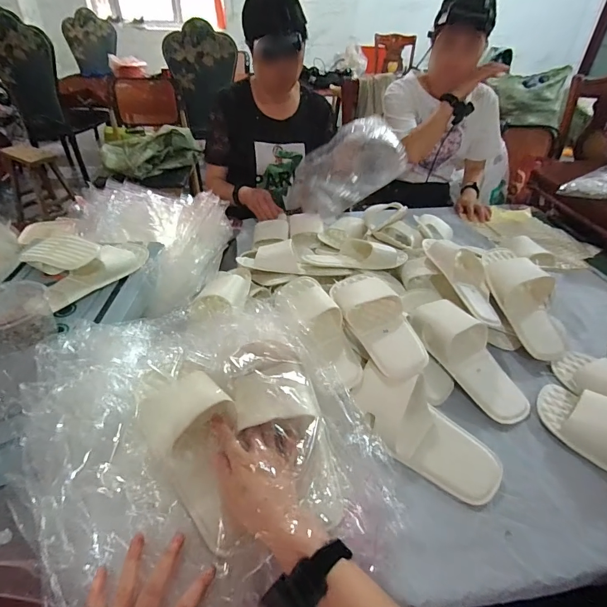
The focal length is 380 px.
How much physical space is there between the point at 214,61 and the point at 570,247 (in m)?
1.98

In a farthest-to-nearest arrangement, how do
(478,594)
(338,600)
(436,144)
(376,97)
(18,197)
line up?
(18,197) > (376,97) > (436,144) > (478,594) > (338,600)

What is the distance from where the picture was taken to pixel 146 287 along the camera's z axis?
72.7 centimetres

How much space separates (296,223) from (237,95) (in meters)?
0.41

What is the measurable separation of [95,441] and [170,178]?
1.65 m

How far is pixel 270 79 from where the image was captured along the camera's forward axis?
964 millimetres

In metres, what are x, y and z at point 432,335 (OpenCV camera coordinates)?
(0.214, 0.053, 0.631)

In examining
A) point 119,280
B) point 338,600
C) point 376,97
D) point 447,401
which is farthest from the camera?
point 376,97

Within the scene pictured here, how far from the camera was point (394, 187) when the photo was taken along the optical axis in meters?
1.31

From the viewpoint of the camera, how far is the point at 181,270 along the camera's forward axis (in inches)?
29.57

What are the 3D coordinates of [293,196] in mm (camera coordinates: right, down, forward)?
(-30, -335, 1185)

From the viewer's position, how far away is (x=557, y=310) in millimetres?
784

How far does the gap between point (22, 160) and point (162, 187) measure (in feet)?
2.26

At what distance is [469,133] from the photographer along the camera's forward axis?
120.6 centimetres

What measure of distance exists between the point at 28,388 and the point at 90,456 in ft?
0.34

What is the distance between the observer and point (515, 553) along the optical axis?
0.46 m

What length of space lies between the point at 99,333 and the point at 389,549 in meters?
0.47

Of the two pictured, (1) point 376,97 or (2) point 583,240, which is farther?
(1) point 376,97

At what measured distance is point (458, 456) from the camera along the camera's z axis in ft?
1.73

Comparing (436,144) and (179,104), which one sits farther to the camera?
(179,104)

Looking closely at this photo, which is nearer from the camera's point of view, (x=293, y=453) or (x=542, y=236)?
(x=293, y=453)

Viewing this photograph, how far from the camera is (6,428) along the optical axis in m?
0.45

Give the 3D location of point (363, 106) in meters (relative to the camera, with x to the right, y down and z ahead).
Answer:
(0.215, -0.706, 1.362)
